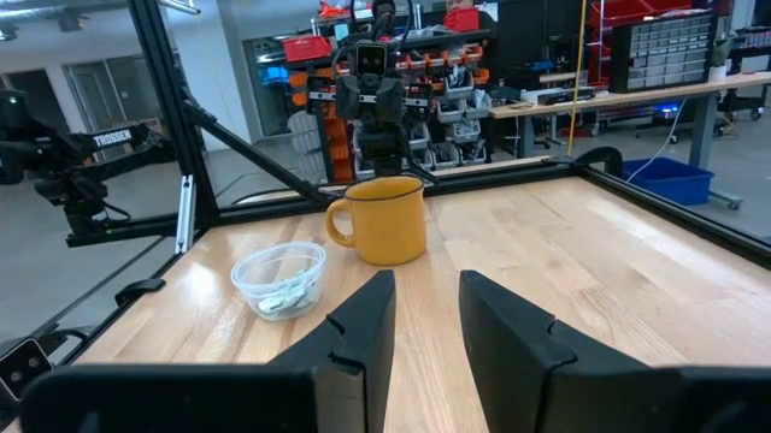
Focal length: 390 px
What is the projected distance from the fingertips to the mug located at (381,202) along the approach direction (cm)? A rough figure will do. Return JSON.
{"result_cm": 35}
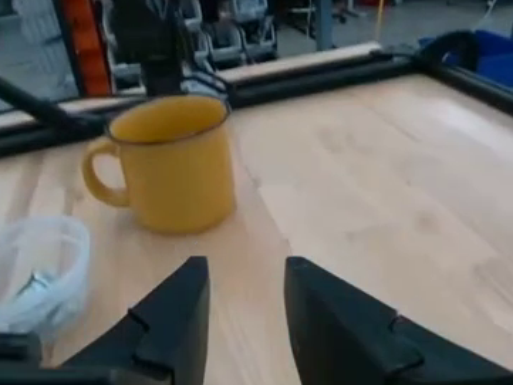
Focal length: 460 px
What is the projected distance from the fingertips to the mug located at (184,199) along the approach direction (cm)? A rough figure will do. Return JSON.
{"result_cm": 27}
